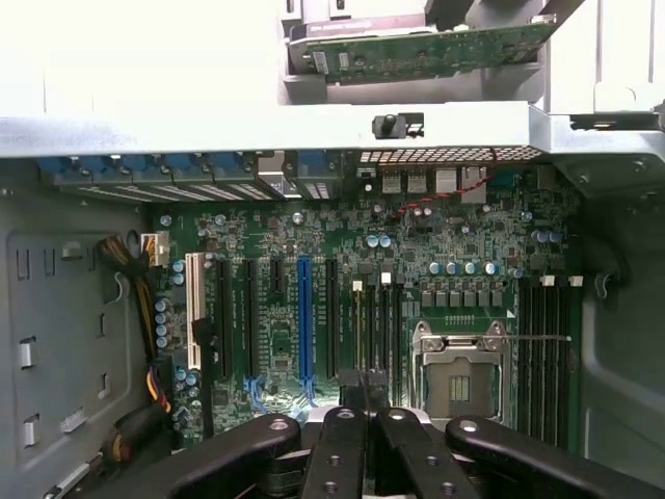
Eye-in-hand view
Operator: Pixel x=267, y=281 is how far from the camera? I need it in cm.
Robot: Estimated at 31 cm.
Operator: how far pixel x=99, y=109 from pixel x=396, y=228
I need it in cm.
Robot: My estimate is 21 cm.
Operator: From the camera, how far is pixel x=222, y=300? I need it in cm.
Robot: It's roughly 31 cm from the lens.
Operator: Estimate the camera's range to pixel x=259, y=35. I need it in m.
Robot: About 0.32 m.
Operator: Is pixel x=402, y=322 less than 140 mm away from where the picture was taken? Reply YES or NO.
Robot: NO.
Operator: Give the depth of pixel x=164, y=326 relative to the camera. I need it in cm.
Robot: I'd say 31 cm.
